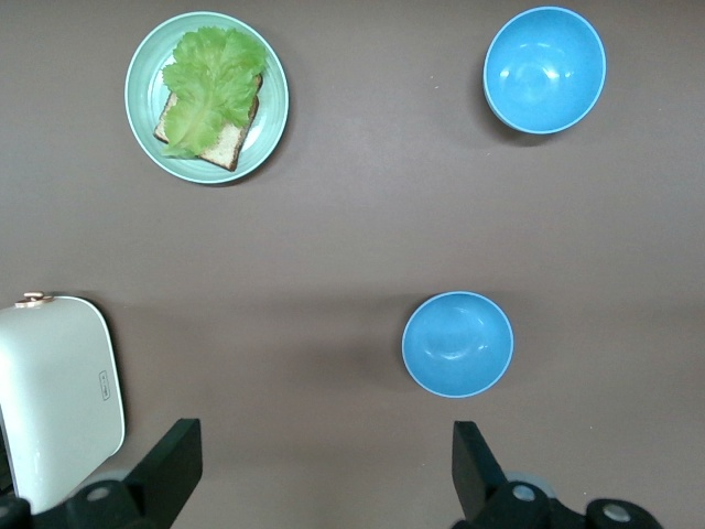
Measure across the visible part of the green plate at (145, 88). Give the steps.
Physical size ≈ 19.9 cm
Edge pixels: (125, 98), (288, 98)
Size in pixels = 288 - 125 = 163 px
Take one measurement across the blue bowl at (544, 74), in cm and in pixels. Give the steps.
Physical size ≈ 13.1 cm
Edge pixels: (484, 70), (605, 70)
Size in pixels = 605 - 484 = 121 px
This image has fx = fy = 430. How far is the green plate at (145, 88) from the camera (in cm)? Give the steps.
Distance from the camera = focal length · physical size / size in pixels = 430 · 19.9 / 163 = 52.5 cm
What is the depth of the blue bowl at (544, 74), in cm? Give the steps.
Distance from the camera = focal length · physical size / size in pixels = 430 · 13.1 / 121 = 46.6 cm
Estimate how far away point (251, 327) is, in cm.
57.1
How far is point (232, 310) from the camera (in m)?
0.568
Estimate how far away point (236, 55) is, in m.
0.490
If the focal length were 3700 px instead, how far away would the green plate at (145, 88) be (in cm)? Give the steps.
Distance from the camera = focal length · physical size / size in pixels = 3700 · 19.9 / 163 = 451.7 cm
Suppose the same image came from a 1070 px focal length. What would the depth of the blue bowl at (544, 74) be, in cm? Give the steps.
Distance from the camera = focal length · physical size / size in pixels = 1070 · 13.1 / 121 = 115.8 cm
